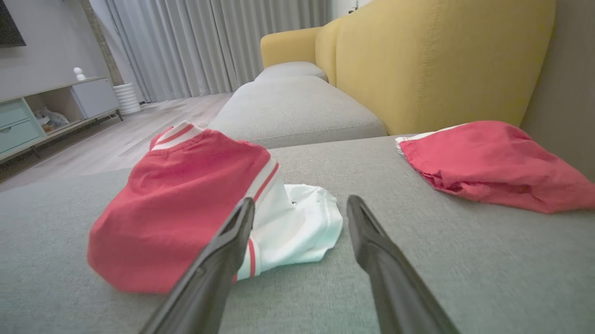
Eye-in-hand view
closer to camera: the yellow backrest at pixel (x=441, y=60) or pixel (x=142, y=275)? pixel (x=142, y=275)
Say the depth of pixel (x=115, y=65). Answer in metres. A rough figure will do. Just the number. 2.69
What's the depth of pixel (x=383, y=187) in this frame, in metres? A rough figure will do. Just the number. 0.28
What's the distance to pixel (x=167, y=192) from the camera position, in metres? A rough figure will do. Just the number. 0.18
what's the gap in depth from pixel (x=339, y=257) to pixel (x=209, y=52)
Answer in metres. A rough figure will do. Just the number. 3.01
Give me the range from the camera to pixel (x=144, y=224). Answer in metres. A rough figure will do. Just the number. 0.17
